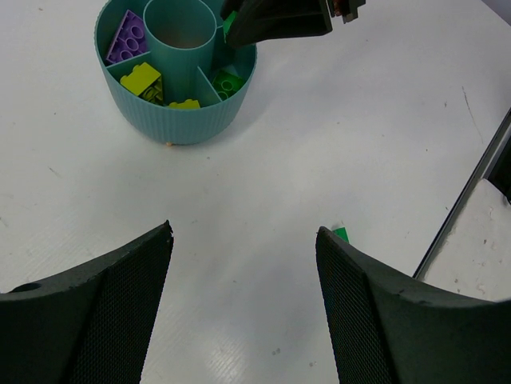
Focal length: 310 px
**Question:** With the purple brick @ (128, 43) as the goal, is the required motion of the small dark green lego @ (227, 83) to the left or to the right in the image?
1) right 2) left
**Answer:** 2

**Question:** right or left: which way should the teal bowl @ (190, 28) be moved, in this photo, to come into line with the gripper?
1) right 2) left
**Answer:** 1

